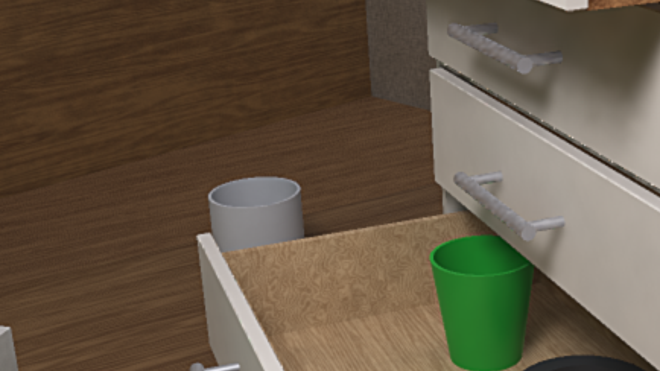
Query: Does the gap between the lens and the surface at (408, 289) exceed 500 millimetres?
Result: yes
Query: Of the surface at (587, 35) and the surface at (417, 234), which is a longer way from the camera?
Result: the surface at (417, 234)
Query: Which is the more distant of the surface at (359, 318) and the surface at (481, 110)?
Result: the surface at (359, 318)
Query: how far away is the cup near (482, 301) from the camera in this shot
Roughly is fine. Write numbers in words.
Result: nine hundred forty-nine millimetres
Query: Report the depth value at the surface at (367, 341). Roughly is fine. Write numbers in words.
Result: one thousand fifty-one millimetres
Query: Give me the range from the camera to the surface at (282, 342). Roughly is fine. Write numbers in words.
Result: one thousand sixty-two millimetres
